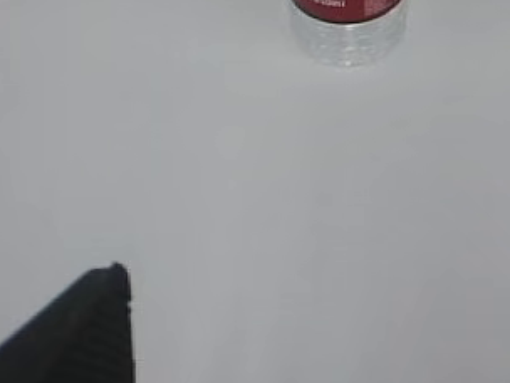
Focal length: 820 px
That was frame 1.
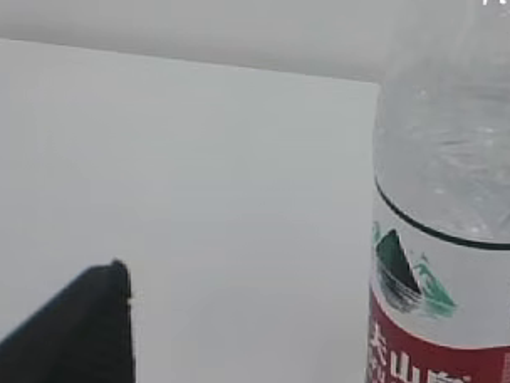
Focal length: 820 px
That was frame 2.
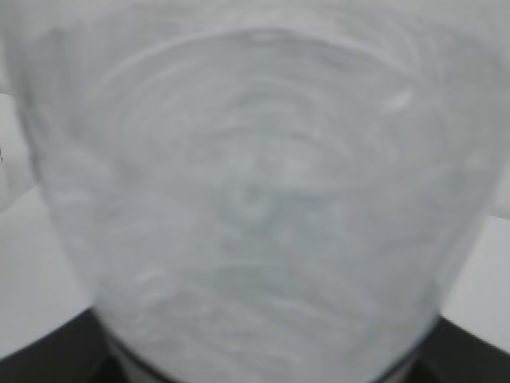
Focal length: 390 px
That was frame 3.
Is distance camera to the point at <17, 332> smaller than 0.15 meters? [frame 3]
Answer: No
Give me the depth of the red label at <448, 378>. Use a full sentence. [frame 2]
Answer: The estimated depth of the red label at <448, 378> from the camera is 0.238 meters.
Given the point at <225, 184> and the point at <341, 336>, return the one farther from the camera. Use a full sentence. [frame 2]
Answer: Between the point at <225, 184> and the point at <341, 336>, the one lying at greater depth is the point at <225, 184>.
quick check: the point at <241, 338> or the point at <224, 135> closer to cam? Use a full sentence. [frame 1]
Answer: Looking at the point at <241, 338> and the point at <224, 135>, the camera sits closer to the point at <241, 338>.
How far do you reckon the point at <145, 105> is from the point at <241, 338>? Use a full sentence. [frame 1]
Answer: Going straight from the point at <145, 105> to the point at <241, 338> covers 0.141 meters.
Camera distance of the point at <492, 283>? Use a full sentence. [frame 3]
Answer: The distance between the lens and the point at <492, 283> is 0.340 meters.
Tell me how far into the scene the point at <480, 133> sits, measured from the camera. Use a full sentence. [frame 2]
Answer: Along the camera's viewing axis, the point at <480, 133> is 0.197 meters out.
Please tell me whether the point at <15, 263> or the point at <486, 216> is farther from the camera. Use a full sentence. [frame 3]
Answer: Out of the point at <15, 263> and the point at <486, 216>, the one further from the camera is the point at <486, 216>.
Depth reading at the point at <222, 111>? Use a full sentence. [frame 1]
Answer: The distance between the lens and the point at <222, 111> is 0.425 meters.
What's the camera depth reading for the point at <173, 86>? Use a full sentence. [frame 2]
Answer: From the lens, the point at <173, 86> is about 0.532 meters away.
